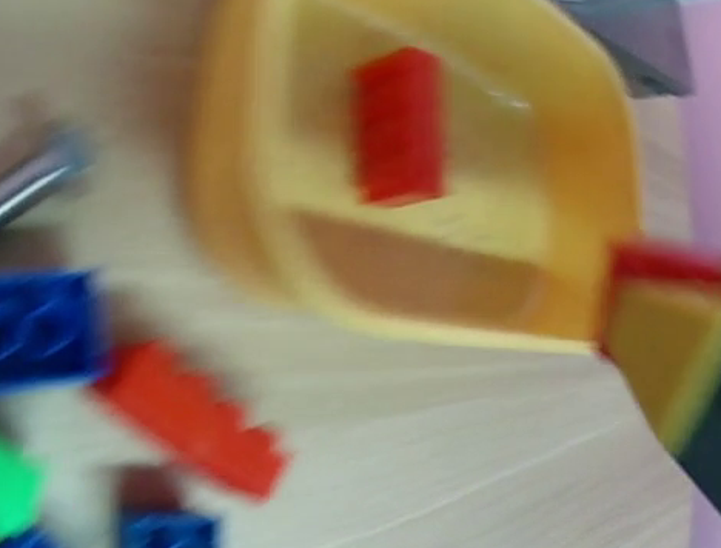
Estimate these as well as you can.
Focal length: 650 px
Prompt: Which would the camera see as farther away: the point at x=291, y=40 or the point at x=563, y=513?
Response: The point at x=563, y=513.

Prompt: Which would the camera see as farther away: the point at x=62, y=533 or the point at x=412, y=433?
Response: The point at x=412, y=433.

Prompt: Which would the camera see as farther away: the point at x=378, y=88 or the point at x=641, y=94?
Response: The point at x=641, y=94.

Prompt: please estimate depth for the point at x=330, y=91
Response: 266 mm.

